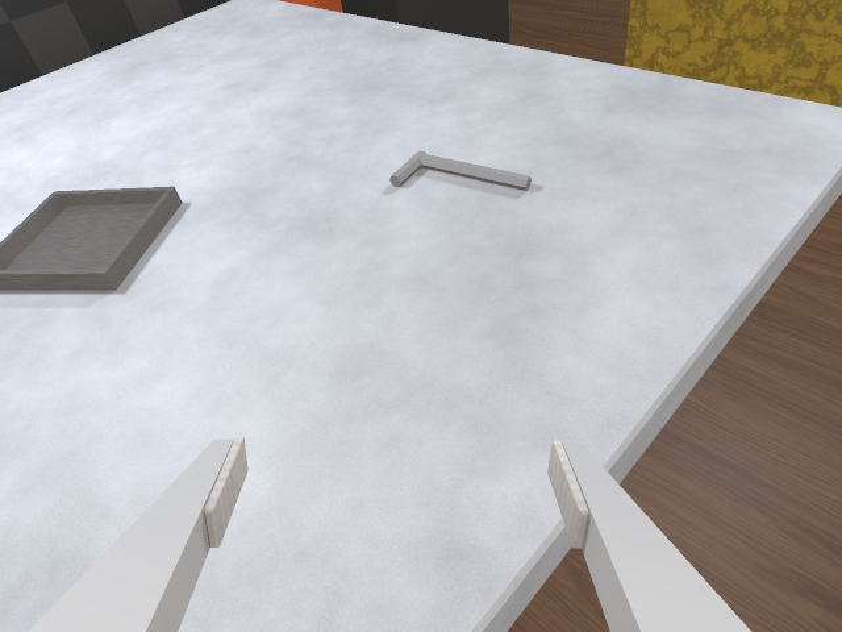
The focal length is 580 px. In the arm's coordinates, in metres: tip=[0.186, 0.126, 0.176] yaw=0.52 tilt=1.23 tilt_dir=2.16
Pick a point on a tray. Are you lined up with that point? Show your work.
Tray: pixel (84, 238)
Where the gripper would land if lowered straight down: (446, 607)
Gap right in the picture ≈ -0.218 m
Gap up in the picture ≈ 0.230 m
Picture right, in the arm's axes = (cos(yaw), sin(yaw)) = (cos(0.52), sin(0.52)) = (0.868, 0.497)
Picture up, in the arm's axes = (-sin(yaw), cos(yaw)) = (-0.497, 0.868)
Move = gap right · picture right + gap up · picture up = -0.218 · (0.868, 0.497) + 0.230 · (-0.497, 0.868) = (-0.304, 0.091) m
Target = tip + move = (0.186, 0.126) + (-0.304, 0.091) = (-0.118, 0.217) m
Distance to move = √((-0.304)² + 0.091²) = 0.317 m
Lined up (within 0.02 m)? 0.317 ≥ 0.02, so no
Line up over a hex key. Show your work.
Hex key: pixel (459, 171)
Where the gripper would land if lowered straight down: (446, 607)
Gap right in the picture ≈ 0.019 m
Gap up in the picture ≈ 0.248 m
Picture right, in the arm's axes = (cos(yaw), sin(yaw)) = (cos(0.52), sin(0.52)) = (0.868, 0.497)
Picture up, in the arm's axes = (-sin(yaw), cos(yaw)) = (-0.497, 0.868)
Move = gap right · picture right + gap up · picture up = 0.019 · (0.868, 0.497) + 0.248 · (-0.497, 0.868) = (-0.107, 0.225) m
Target = tip + move = (0.186, 0.126) + (-0.107, 0.225) = (0.079, 0.351) m
Distance to move = √((-0.107)² + 0.225²) = 0.249 m
Lined up before moving (within 0.02 m)? 0.249 ≥ 0.02, so no
